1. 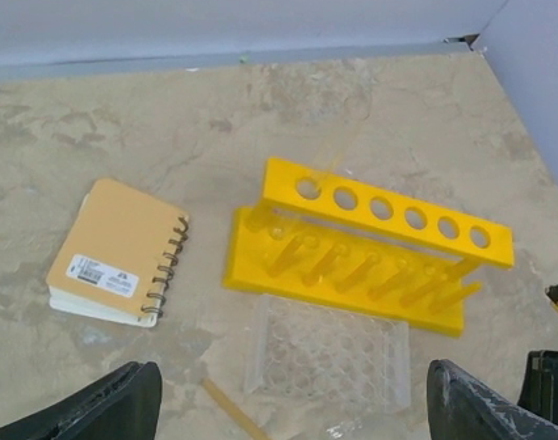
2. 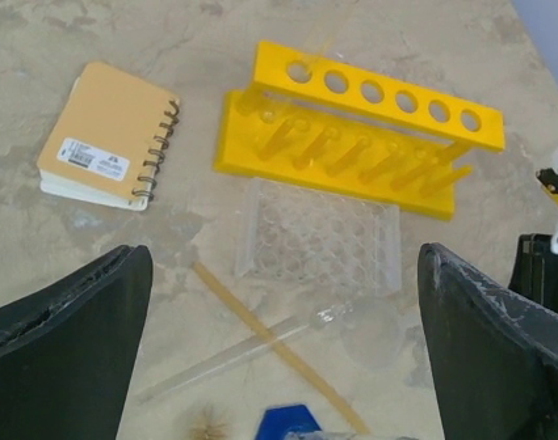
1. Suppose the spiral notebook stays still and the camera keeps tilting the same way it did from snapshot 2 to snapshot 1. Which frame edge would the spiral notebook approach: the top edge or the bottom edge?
the bottom edge
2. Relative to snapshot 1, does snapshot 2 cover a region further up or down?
down
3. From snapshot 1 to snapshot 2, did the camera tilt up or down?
down
